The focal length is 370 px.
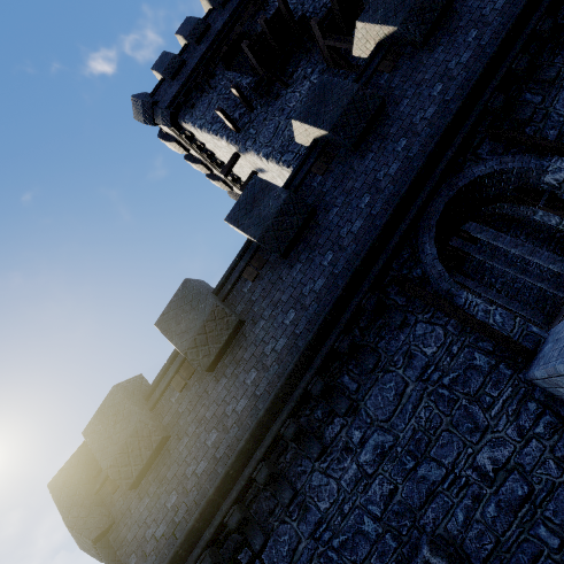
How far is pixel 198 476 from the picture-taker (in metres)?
8.01

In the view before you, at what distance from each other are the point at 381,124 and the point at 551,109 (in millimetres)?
3355

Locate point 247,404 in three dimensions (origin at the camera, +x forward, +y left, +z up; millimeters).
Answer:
(7916, 712, -2513)

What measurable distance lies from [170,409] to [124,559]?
9.85 feet

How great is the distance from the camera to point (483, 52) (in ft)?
24.8

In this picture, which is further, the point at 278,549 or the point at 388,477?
the point at 278,549

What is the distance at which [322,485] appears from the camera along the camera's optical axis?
24.2 feet

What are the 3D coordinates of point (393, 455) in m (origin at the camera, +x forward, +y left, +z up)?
(6.96, -2.02, -3.10)

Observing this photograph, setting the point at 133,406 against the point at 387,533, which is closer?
the point at 387,533

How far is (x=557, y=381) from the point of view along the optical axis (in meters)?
4.56

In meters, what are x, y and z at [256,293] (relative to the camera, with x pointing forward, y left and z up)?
(8.50, 0.58, -0.23)

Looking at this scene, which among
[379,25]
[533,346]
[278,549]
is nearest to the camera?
[533,346]

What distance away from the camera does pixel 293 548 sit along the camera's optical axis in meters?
7.33

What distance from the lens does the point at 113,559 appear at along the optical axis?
27.2ft

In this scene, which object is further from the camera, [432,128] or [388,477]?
[432,128]

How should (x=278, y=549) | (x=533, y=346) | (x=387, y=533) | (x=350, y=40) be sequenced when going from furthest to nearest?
(x=350, y=40)
(x=278, y=549)
(x=387, y=533)
(x=533, y=346)

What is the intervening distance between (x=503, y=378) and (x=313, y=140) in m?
6.51

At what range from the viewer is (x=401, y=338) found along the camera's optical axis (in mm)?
7363

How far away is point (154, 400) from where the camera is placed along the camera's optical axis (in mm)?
8861

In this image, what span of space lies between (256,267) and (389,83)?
17.8 feet

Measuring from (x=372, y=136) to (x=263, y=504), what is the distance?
818cm

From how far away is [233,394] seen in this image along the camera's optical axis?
26.6 ft

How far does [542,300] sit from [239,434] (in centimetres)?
2145
